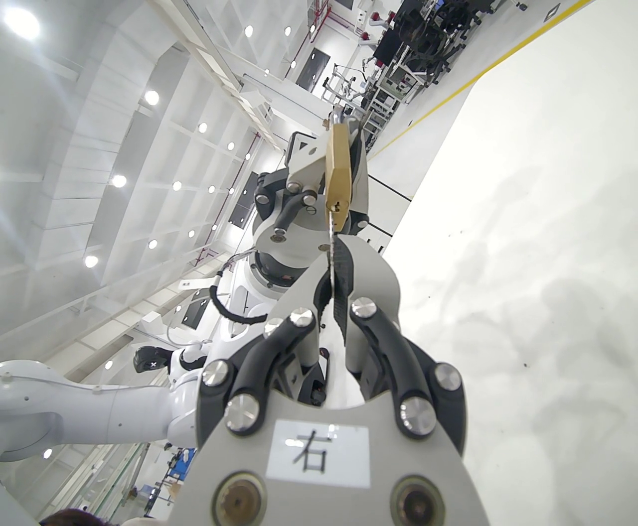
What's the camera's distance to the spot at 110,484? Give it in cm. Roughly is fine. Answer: 384 cm.
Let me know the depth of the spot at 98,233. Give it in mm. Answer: 3650 mm.
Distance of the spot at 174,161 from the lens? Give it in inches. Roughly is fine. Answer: 178 in.
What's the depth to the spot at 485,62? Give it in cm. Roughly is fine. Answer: 234 cm.
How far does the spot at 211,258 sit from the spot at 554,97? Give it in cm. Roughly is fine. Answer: 717 cm.
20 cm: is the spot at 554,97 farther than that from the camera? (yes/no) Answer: Yes.
